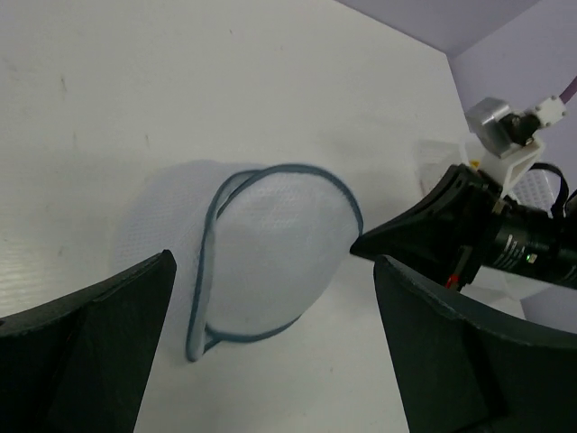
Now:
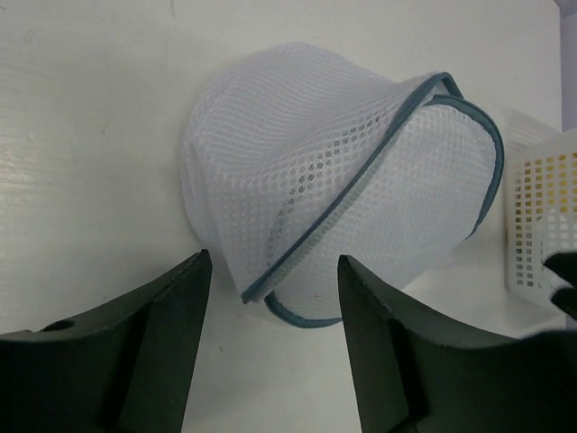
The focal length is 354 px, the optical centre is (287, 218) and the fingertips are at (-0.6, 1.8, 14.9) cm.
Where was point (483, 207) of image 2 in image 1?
[357, 218]
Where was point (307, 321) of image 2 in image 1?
[258, 335]
